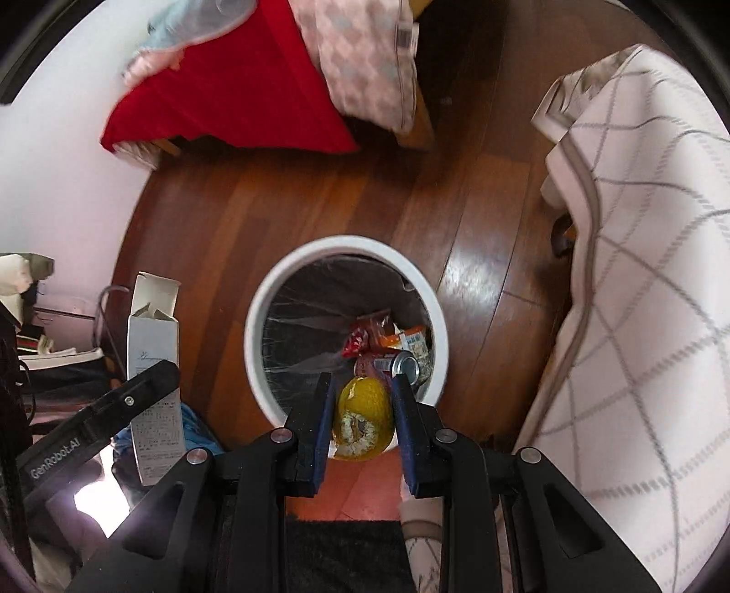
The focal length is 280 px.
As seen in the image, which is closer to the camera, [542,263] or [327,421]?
[327,421]

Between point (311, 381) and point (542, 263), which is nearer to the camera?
point (311, 381)

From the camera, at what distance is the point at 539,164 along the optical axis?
0.488m

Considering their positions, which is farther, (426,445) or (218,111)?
(218,111)

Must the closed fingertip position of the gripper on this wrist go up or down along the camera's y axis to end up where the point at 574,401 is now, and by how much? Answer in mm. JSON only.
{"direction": "down", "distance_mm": 32}

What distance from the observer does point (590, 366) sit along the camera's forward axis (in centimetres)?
15.7

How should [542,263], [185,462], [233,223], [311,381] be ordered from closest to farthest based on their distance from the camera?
[185,462], [311,381], [542,263], [233,223]

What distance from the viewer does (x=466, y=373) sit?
504 millimetres

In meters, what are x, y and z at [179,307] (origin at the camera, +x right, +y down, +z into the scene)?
(-0.666, -0.009, 0.867)

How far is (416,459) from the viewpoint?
0.225 ft

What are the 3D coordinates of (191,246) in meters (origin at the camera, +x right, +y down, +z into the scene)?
(-0.635, -0.234, 0.888)

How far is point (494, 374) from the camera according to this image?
0.483 meters

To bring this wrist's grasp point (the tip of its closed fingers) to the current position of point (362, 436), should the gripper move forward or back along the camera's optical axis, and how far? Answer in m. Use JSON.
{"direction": "back", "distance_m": 0.031}

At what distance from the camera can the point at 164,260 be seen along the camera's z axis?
0.964 metres

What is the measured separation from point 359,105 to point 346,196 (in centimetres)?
27.6

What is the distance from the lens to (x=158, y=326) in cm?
14.2

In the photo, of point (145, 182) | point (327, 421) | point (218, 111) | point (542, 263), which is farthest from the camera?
point (145, 182)

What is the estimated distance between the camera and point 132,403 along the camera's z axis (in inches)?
4.10

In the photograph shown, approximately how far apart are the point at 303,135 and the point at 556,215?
1.950ft

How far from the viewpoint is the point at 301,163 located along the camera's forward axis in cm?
73.4

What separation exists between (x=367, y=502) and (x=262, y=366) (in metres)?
0.430

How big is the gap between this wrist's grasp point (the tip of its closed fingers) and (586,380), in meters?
0.167

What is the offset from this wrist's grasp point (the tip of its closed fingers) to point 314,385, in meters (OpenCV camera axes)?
(-0.076, 0.081, 0.290)

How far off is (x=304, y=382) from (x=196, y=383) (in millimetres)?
603

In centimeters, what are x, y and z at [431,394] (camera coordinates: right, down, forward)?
(6.6, 8.2, 25.7)

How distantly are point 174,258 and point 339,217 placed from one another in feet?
2.442

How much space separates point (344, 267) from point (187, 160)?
4.234 feet
